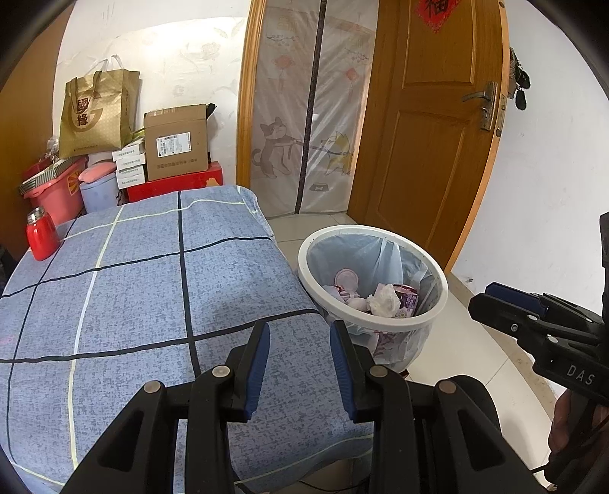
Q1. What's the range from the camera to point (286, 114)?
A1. 114.0 cm

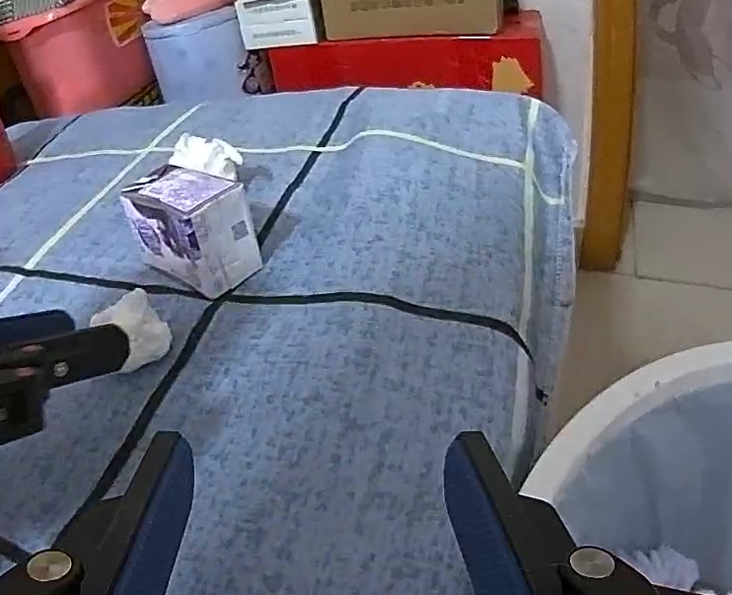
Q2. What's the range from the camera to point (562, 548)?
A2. 8.3 cm

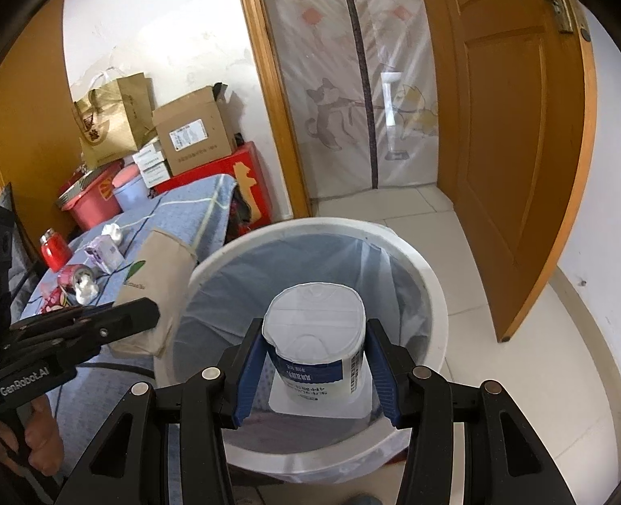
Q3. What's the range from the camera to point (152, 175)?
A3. 76.7 cm

